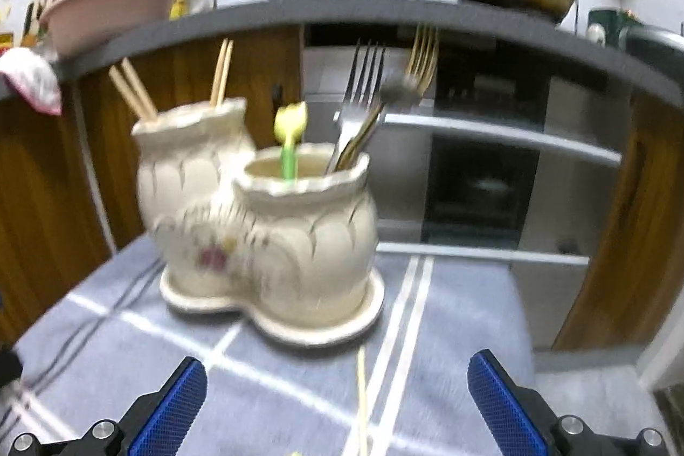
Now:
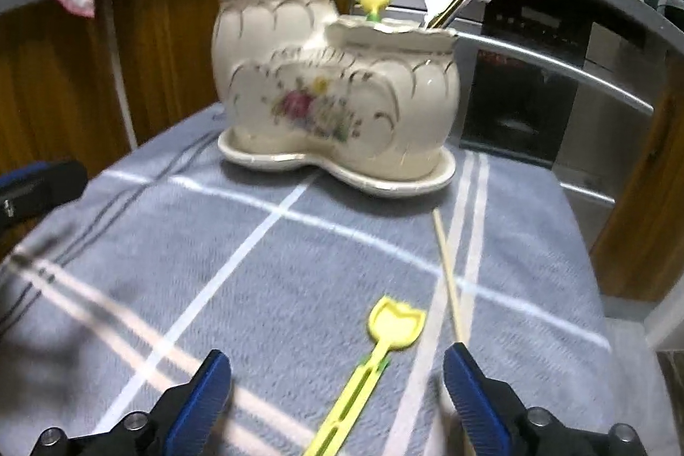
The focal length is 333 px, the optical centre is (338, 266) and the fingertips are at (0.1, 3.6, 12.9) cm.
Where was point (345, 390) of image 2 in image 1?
out of view
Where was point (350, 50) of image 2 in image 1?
[252, 207]
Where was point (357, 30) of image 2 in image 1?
[252, 192]
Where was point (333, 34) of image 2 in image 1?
[236, 190]
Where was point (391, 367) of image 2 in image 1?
out of view
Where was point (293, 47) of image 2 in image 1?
[203, 204]
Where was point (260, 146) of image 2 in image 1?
[195, 288]
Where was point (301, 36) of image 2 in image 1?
[210, 191]
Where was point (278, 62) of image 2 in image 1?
[191, 221]
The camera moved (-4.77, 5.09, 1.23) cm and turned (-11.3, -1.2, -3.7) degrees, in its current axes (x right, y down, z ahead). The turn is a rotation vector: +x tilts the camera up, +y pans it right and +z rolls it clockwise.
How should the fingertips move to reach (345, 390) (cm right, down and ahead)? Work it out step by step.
Match in image 1: out of view, so can't triangulate
Depth by eye ≈ 12.4 cm
Right of the camera ≈ 0.3 cm
Down from the camera ≈ 4.9 cm
Offset = (right, down, depth) - fingertips = (0.3, 4.9, 12.4) - (0.1, 3.6, 12.9) = (0.2, 1.3, -0.5) cm
Between the fingers? maybe
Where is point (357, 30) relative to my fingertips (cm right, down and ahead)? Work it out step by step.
Match in image 1: (252, 192)
Lens distortion: too large to triangulate
Depth by eye ≈ 14.4 cm
Right of the camera ≈ 1.0 cm
Down from the camera ≈ -12.5 cm
Offset = (right, down, depth) - fingertips = (1.0, -12.5, 14.4) - (0.1, 3.6, 12.9) = (0.9, -16.1, 1.5) cm
Between the fingers? no
